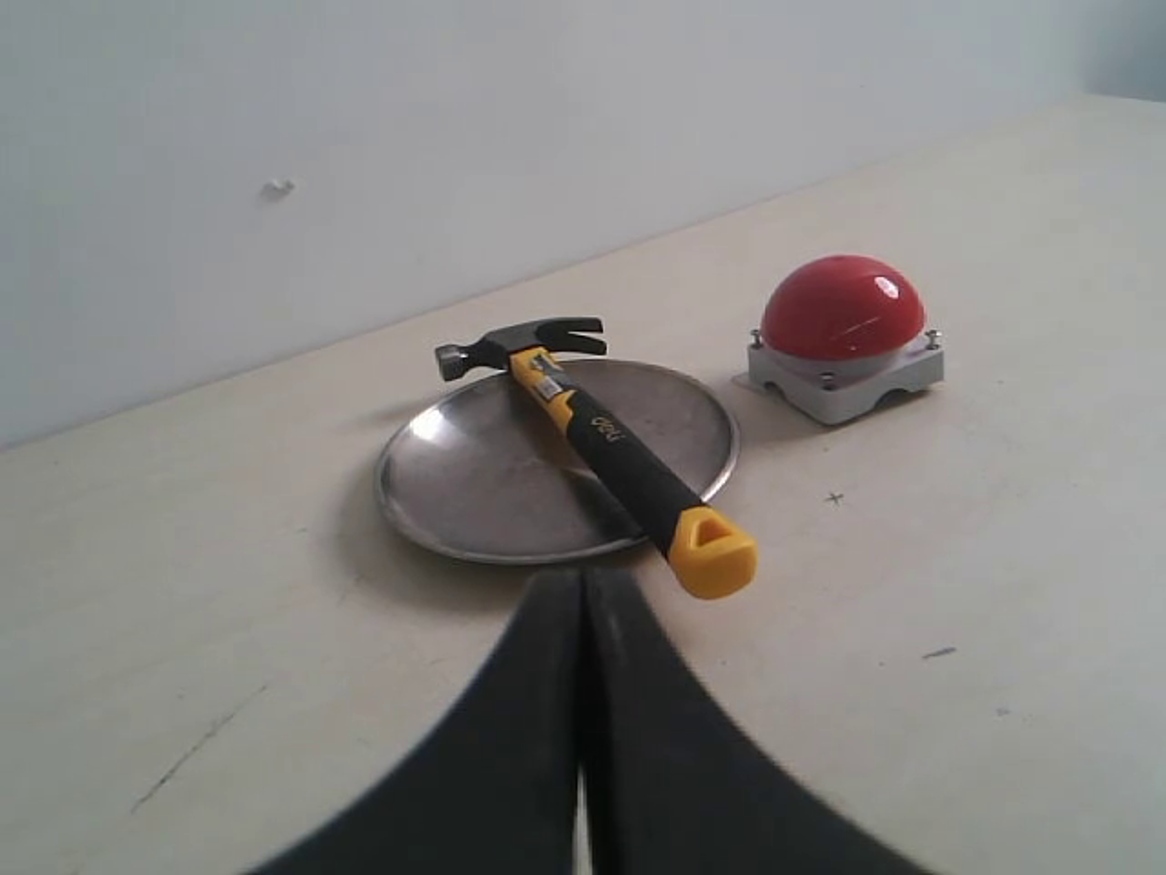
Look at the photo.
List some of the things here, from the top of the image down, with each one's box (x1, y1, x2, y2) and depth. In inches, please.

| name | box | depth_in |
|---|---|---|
| hammer | [435, 317, 756, 598] | 14.1 |
| round metal plate | [375, 359, 740, 565] | 20.3 |

